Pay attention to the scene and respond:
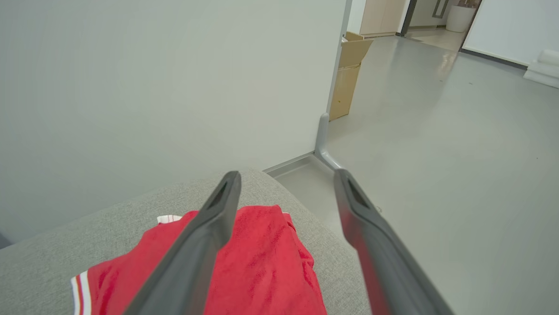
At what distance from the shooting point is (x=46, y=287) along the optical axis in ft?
0.757

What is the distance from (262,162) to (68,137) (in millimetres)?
538

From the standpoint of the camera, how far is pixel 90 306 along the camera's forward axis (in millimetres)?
189

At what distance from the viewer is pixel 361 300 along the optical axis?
0.249m

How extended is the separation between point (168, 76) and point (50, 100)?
0.223 m

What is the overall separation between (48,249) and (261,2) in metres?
0.603

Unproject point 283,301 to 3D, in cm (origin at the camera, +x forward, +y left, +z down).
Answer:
(21.3, -0.3, 13.2)

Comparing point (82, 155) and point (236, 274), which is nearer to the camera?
point (236, 274)

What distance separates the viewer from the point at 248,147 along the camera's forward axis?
0.773 meters

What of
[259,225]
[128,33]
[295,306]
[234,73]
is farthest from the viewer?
[234,73]

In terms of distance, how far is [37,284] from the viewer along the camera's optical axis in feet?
0.761

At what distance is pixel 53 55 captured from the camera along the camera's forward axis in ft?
1.283

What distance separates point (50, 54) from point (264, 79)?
46.1cm

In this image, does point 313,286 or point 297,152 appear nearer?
point 313,286

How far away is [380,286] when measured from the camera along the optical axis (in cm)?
6.3

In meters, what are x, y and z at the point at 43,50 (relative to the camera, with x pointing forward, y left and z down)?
(0.380, 0.406, -0.184)

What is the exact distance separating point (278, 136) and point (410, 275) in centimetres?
77.8

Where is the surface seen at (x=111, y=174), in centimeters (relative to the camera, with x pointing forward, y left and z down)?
(56.0, 40.9, 4.1)

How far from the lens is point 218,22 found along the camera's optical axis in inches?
20.44

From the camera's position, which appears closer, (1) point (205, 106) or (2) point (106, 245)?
(2) point (106, 245)

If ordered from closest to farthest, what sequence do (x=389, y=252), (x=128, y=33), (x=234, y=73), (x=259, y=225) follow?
(x=389, y=252) → (x=259, y=225) → (x=128, y=33) → (x=234, y=73)

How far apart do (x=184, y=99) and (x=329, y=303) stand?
1.731ft

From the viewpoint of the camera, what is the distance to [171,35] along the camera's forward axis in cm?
48.4
